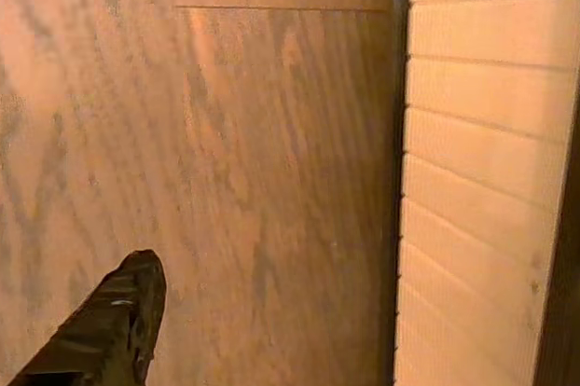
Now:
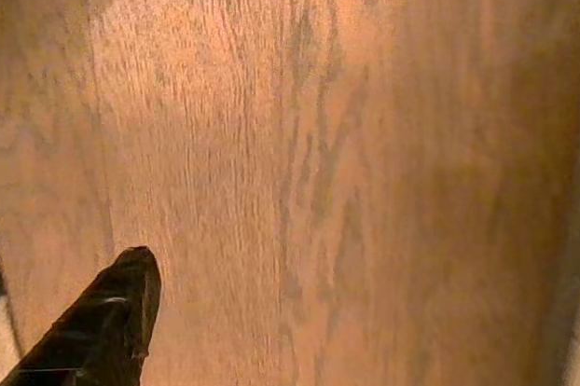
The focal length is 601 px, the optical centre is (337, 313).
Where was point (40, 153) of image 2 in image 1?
out of view
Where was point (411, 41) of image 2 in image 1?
[110, 78]
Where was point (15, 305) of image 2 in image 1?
out of view
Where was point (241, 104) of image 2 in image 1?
out of view
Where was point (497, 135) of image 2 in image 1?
[244, 180]
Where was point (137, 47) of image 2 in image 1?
out of view
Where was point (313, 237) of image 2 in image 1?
[36, 326]
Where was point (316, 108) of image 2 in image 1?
[0, 171]
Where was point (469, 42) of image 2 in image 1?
[185, 74]
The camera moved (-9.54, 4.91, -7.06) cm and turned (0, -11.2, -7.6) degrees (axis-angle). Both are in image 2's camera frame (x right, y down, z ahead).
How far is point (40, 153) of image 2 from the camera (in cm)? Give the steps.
Same point in image 1: out of view, so can't triangulate
Depth by eye ≈ 43.5 cm
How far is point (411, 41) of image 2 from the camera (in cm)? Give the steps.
Same point in image 1: (110, 78)
Lens distortion: small
Corrected for the turn = (110, 78) rotated by (0, 11.2, 7.6) degrees = (267, 70)
Disparity in x = 267 - 411 = -144 px
Pixels from centre = 267 - 337 = -70 px
Depth = (focal length × move right - pixels from centre × move ahead) / disparity = (601 × (-9.54) - (-70) × (-7.06)) / (-144) = (-5733.54 - 494.2) / (-144) = -6227.74 / (-144) = 43.2 cm
